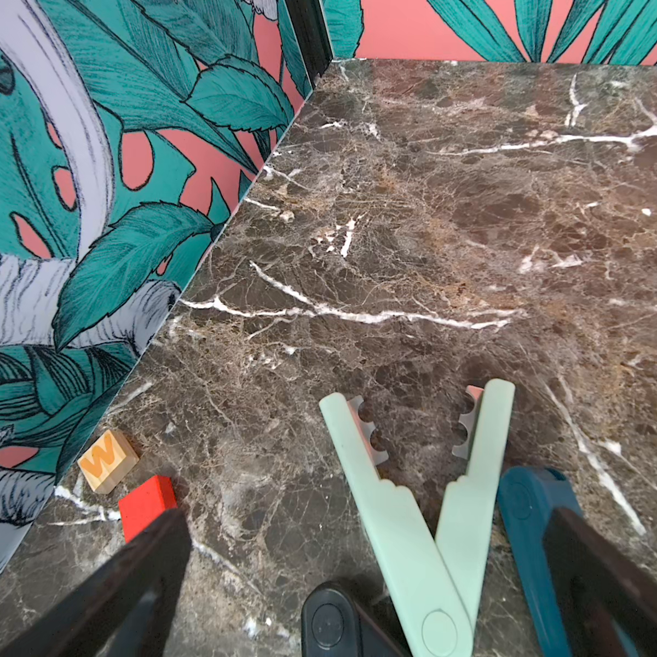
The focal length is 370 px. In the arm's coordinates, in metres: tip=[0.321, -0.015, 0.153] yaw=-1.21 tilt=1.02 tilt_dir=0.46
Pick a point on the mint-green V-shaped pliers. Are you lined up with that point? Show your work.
Mint-green V-shaped pliers: at (433, 571)
Where the gripper would land if lowered vertically: (401, 540)
Offset right in the image ≈ 0.016 m
Offset up in the image ≈ -0.012 m
Image right, in the arm's axes = (cos(yaw), sin(yaw)) = (cos(-1.21), sin(-1.21)) = (0.353, -0.936)
Image up, in the arm's axes = (-sin(yaw), cos(yaw)) = (0.936, 0.353)
Move = offset right × image right + offset up × image up = 0.016 × (0.353, -0.936) + (-0.012) × (0.936, 0.353) = (-0.006, -0.019) m
Target = tip + move = (0.321, -0.015) + (-0.006, -0.019) = (0.315, -0.034) m
Length of the move = √((-0.006)² + (-0.019)²) = 0.01992 m
Lined up (within 0.02 m)? 0.01992 < 0.02, so yes
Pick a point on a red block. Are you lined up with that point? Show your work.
Red block: at (151, 498)
Where the gripper would land if lowered vertically: (401, 540)
Offset right in the image ≈ -0.164 m
Offset up in the image ≈ 0.024 m
Image right, in the arm's axes = (cos(yaw), sin(yaw)) = (cos(-1.21), sin(-1.21)) = (0.353, -0.936)
Image up, in the arm's axes = (-sin(yaw), cos(yaw)) = (0.936, 0.353)
Move = offset right × image right + offset up × image up = -0.164 × (0.353, -0.936) + 0.024 × (0.936, 0.353) = (-0.035, 0.162) m
Target = tip + move = (0.321, -0.015) + (-0.035, 0.162) = (0.286, 0.147) m
Length of the move = √((-0.035)² + 0.162²) = 0.166 m
Lined up (within 0.02 m)? 0.166 ≥ 0.02, so no
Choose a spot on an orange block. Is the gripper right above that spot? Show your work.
Orange block: at (108, 459)
Where the gripper would land if lowered vertically: (401, 540)
Offset right in the image ≈ -0.207 m
Offset up in the image ≈ 0.049 m
Image right, in the arm's axes = (cos(yaw), sin(yaw)) = (cos(-1.21), sin(-1.21)) = (0.353, -0.936)
Image up, in the arm's axes = (-sin(yaw), cos(yaw)) = (0.936, 0.353)
Move = offset right × image right + offset up × image up = -0.207 × (0.353, -0.936) + 0.049 × (0.936, 0.353) = (-0.027, 0.211) m
Target = tip + move = (0.321, -0.015) + (-0.027, 0.211) = (0.294, 0.196) m
Length of the move = √((-0.027)² + 0.211²) = 0.213 m
Lined up (within 0.02 m)? 0.213 ≥ 0.02, so no
